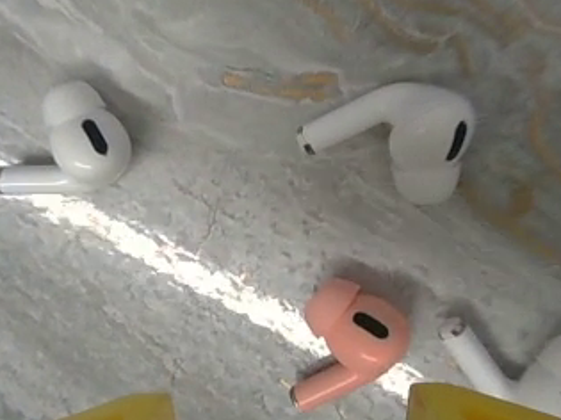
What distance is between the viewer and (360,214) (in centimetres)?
14.3

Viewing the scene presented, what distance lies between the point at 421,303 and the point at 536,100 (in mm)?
47

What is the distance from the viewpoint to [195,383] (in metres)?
0.161

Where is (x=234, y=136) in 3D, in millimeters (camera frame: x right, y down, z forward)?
(-10, -15, 143)

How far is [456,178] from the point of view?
12.9cm

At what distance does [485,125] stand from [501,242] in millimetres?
24

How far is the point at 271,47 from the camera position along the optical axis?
5.40 inches

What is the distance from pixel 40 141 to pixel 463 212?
0.301 feet

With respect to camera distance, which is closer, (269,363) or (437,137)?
(437,137)

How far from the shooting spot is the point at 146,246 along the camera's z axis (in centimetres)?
15.4

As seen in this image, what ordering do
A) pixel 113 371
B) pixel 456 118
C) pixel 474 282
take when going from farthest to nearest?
1. pixel 113 371
2. pixel 474 282
3. pixel 456 118

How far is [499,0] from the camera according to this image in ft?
0.415

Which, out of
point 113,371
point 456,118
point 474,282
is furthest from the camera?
point 113,371

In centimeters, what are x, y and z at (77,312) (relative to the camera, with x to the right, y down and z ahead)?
(-4.7, 2.3, 16.2)

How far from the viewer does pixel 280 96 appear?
0.457 ft

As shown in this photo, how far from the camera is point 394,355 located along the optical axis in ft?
0.444

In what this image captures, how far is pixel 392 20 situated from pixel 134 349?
9.3 cm

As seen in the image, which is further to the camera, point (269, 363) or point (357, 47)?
point (269, 363)

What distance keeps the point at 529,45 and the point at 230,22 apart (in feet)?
0.190

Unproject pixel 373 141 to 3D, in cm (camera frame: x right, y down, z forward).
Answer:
(1.8, -1.4, 13.8)

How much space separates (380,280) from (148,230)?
0.051m

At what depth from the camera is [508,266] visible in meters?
0.140

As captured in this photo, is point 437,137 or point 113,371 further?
point 113,371
